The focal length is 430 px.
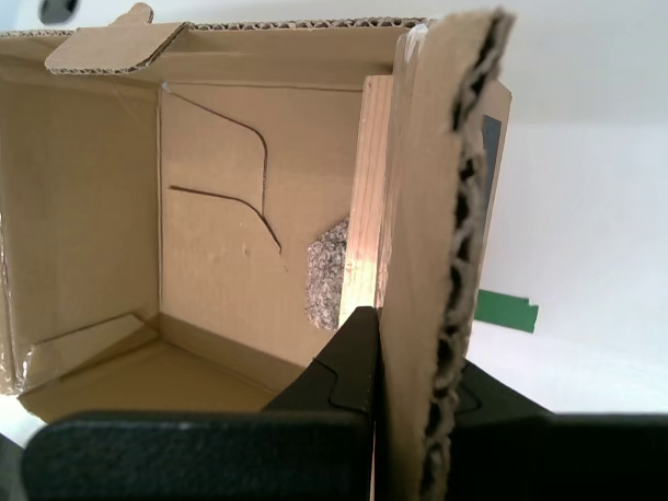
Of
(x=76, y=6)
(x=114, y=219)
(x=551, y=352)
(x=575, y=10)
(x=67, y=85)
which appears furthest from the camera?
(x=76, y=6)

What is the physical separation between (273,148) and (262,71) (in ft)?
0.174

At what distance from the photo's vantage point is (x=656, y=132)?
16.8 centimetres

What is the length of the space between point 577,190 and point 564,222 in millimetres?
15

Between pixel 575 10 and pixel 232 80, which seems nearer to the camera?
pixel 575 10

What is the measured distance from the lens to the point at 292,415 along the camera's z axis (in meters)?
0.036

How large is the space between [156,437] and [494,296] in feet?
0.668

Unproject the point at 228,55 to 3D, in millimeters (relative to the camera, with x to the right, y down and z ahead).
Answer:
(-43, -80, 174)

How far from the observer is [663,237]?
174 millimetres

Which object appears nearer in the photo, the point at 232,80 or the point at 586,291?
the point at 586,291

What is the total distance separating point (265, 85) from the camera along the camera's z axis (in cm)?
25.1

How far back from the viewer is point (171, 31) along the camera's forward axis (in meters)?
0.139

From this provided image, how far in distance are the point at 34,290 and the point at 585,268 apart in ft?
0.985

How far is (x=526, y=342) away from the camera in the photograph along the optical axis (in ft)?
0.688

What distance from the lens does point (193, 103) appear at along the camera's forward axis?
0.285 meters

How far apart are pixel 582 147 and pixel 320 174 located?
0.428ft

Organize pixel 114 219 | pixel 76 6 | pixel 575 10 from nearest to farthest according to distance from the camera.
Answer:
pixel 575 10
pixel 114 219
pixel 76 6

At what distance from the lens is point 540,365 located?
20.8 centimetres

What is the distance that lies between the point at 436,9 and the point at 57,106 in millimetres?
215

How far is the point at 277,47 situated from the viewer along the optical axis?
14.7cm

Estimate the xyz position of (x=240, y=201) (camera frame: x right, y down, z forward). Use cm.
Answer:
(-6.0, -3.1, 27.5)

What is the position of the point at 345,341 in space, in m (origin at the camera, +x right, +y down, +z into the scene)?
(0.002, 0.018, 0.083)
